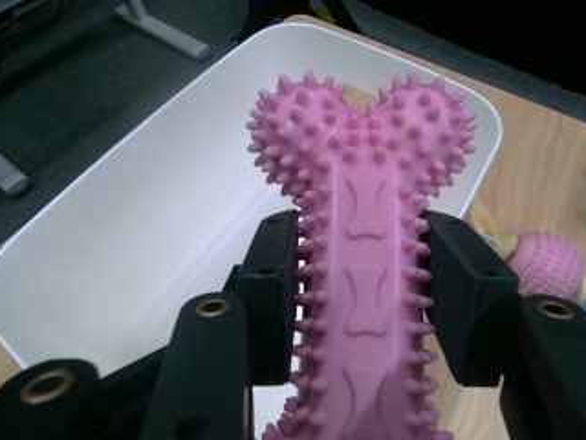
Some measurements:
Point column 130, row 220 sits 26.9 cm from the camera.
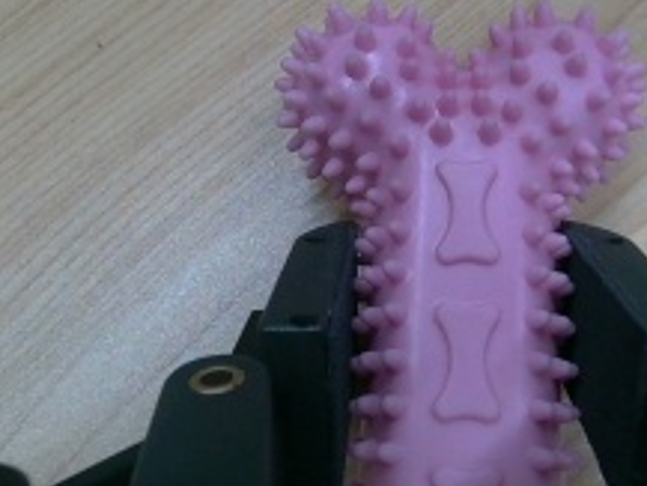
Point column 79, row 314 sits 12.4 cm from the camera.
